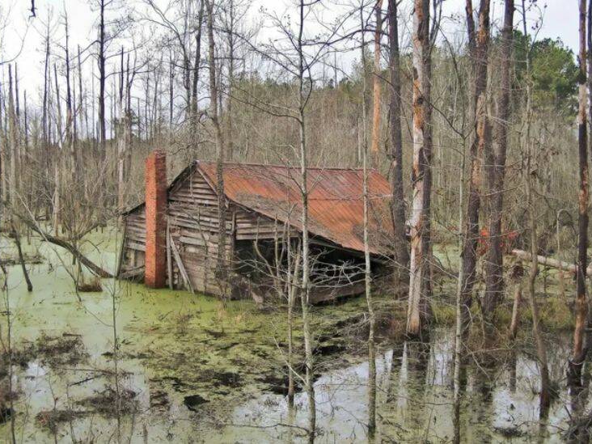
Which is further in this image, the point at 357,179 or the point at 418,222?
the point at 357,179

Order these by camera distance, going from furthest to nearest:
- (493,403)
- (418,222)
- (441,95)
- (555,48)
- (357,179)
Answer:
(555,48) > (357,179) > (418,222) > (493,403) > (441,95)

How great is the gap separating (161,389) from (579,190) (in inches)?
280

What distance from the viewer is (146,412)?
8203 millimetres

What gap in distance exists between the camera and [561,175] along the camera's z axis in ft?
97.8

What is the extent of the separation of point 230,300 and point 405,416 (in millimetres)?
7391

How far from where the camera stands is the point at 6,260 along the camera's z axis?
19297 mm

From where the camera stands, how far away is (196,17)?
15609 millimetres

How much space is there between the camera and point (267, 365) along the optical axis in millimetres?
10281

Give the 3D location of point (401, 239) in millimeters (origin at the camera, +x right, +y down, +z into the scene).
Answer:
(2760, 465, 15109)

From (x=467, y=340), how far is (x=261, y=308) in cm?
521

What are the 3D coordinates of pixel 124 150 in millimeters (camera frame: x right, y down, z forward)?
(-9622, -4003, 32500)

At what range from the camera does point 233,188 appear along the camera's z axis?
15.5 metres

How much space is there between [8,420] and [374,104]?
18.6 meters

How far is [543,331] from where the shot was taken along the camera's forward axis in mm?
12445

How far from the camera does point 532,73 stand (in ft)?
26.9

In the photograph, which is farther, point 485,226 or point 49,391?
point 485,226

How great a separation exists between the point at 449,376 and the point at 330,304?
5.72 meters

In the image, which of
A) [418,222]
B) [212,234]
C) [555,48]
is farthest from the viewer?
[555,48]

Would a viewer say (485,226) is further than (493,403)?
Yes

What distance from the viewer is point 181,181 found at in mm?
16328

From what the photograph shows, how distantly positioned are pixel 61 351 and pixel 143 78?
32.2 meters

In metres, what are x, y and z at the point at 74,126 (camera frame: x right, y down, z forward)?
(-11.50, -4.96, 30.05)
